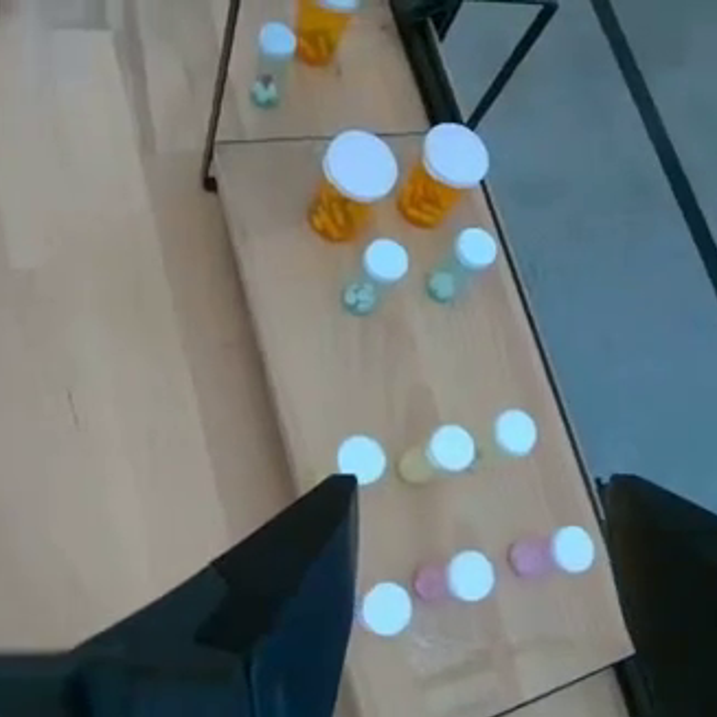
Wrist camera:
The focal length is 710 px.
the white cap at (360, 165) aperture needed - 0.045 m
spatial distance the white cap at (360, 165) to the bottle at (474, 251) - 0.088 m
